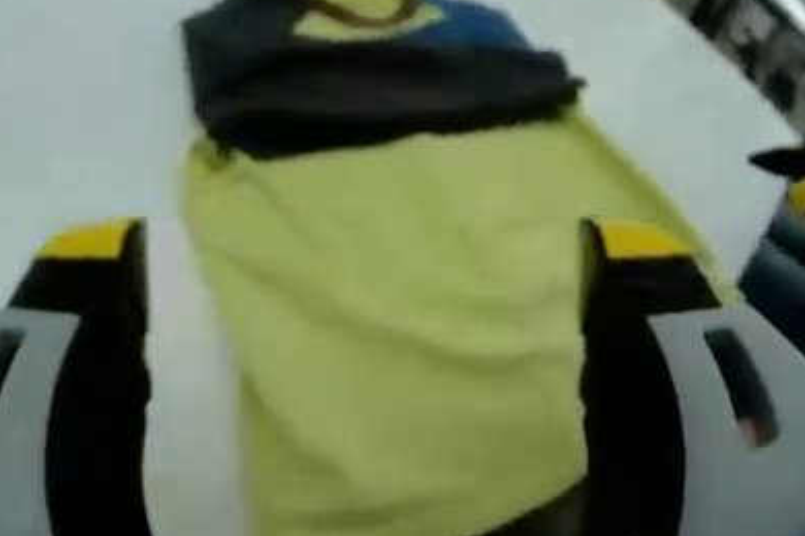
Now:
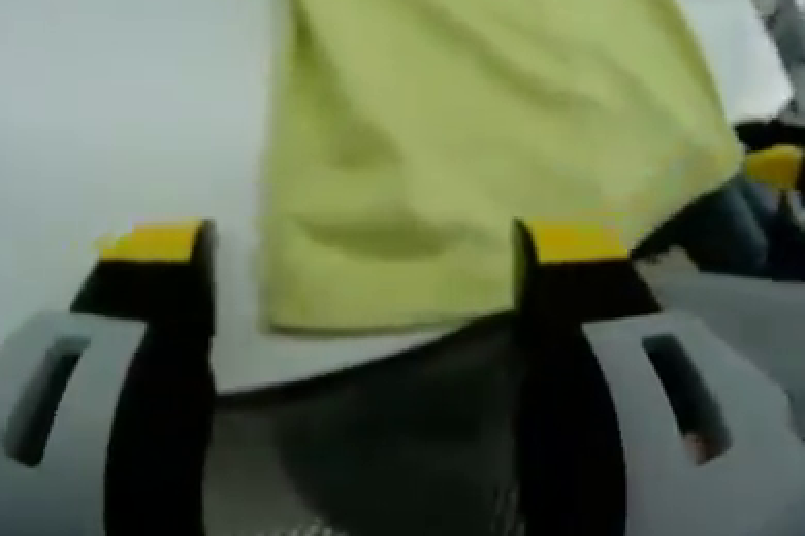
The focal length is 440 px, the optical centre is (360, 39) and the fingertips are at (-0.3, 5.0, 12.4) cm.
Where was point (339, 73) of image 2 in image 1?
[286, 423]
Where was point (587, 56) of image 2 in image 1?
[541, 300]
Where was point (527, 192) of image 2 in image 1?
[487, 458]
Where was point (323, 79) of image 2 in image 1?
[275, 426]
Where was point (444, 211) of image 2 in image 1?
[405, 496]
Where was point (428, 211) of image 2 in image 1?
[388, 502]
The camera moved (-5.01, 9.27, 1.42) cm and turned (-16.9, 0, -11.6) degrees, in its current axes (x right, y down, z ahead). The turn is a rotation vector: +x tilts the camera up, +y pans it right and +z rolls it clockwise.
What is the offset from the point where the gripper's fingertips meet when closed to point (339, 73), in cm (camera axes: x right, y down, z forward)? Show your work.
Same point in image 1: (286, 423)
Lens distortion: too large to triangulate
Depth by eye ≈ 15.3 cm
Right of the camera = (x − centre x) × depth ÷ focal length = (339 − 360) × 15.3 ÷ 440 = -0.7 cm
Down from the camera = (y − centre y) × depth ÷ focal length = (73 − 39) × 15.3 ÷ 440 = 1.2 cm
From the fingertips = (right, down, depth) − fingertips = (-0.7, 1.2, 15.3) − (-0.3, 5.0, 12.4) = (-0.4, -3.8, 2.9) cm
If I closed now, would that point be between the fingertips? no
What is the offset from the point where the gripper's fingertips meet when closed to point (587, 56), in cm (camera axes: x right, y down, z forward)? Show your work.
Same point in image 1: (541, 300)
Lens distortion: too large to triangulate
Depth by eye ≈ 22.8 cm
Right of the camera ≈ 13.0 cm
Down from the camera ≈ 1.0 cm
From the fingertips = (right, down, depth) − fingertips = (13.0, 1.0, 22.8) − (-0.3, 5.0, 12.4) = (13.3, -4.0, 10.4) cm
If I closed now, would that point be between the fingertips? no
